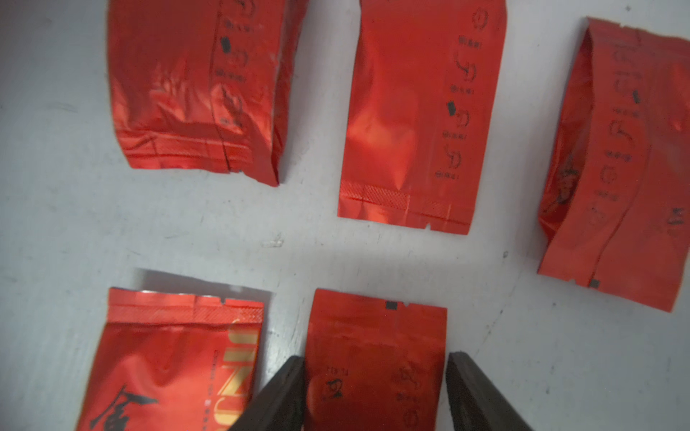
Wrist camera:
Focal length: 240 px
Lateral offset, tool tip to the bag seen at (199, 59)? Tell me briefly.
For the bag seen at (199, 59): 5.8 centimeters to the left.
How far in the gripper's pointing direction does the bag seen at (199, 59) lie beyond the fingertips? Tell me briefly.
Approximately 3.2 centimeters.
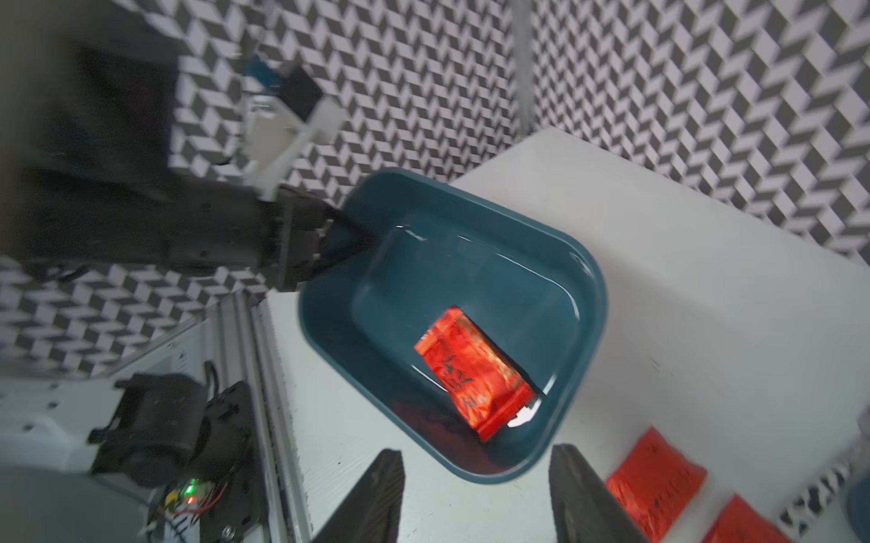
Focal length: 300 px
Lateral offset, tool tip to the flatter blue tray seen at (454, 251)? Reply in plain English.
For the flatter blue tray seen at (454, 251): 0.2 centimeters to the left.
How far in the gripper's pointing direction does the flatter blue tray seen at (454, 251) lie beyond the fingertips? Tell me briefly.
Approximately 21.7 centimeters.
